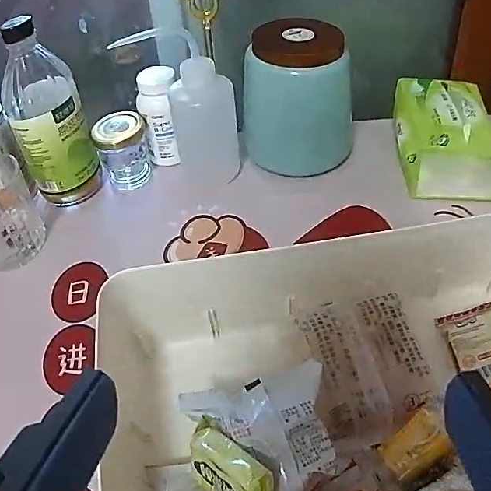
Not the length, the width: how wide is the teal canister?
10.1 centimetres

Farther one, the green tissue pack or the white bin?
the green tissue pack

